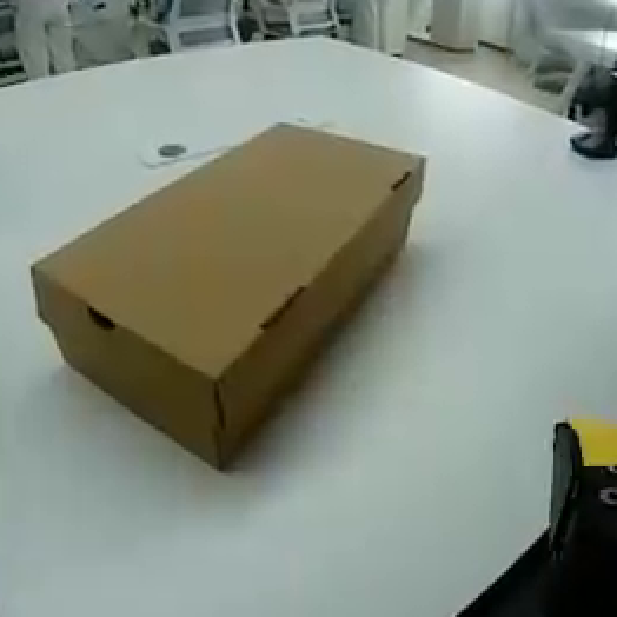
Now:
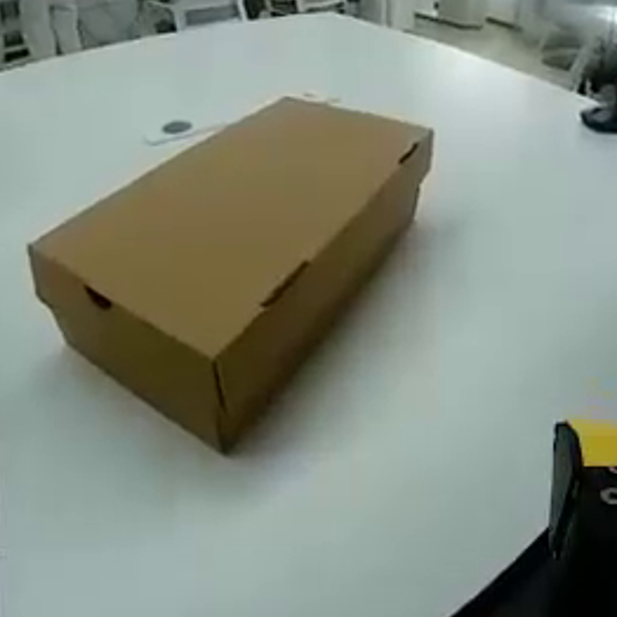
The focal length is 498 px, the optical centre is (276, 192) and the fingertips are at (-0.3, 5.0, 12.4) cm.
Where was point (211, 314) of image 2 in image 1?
[212, 335]
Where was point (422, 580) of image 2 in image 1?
[418, 590]
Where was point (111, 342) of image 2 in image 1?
[111, 362]
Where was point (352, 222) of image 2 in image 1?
[345, 247]
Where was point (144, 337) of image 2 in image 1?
[146, 358]
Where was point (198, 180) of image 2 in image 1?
[196, 205]
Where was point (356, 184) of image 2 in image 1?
[349, 211]
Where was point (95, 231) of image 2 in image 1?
[97, 254]
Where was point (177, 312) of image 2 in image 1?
[179, 333]
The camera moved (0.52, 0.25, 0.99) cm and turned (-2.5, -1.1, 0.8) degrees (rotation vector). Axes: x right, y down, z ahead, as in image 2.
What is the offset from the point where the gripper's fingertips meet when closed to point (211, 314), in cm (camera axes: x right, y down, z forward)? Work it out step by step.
Match in image 1: (212, 335)
Lens distortion: small
Corrected for the turn = (212, 335) rotated by (2.5, 1.1, -0.8) degrees = (224, 312)
Disparity in x = 224 - 211 = 13 px
Pixels from centre = 224 - 276 = -52 px
Depth = (focal length * move right - pixels from centre * move ahead) / disparity = (498 * 0.52 - (-52) * 0.99) / 13 = (258.96 - (-51.48)) / 13 = 310.44 / 13 = 23.9 cm
Right of the camera = (x - centre x) * depth / focal length = (211 - 276) * 23.9 / 498 = -3.1 cm
Down from the camera = (y - centre y) * depth / focal length = (314 - 192) * 23.9 / 498 = 5.9 cm
From the fingertips = (right, down, depth) - fingertips = (-3.1, 5.9, 23.9) - (-0.3, 5.0, 12.4) = (-2.8, 0.9, 11.5) cm
Would closing now pinch that exact spot? no
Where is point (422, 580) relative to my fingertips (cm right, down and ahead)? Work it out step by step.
Match in image 1: (418, 590)
Lens distortion: too large to triangulate
Estimated depth ~ 18.5 cm
Right of the camera ~ 7.3 cm
Down from the camera ~ 19.4 cm
From the fingertips = (right, down, depth) - fingertips = (7.3, 19.4, 18.5) - (-0.3, 5.0, 12.4) = (7.6, 14.4, 6.1) cm
Would closing now pinch that exact spot? no
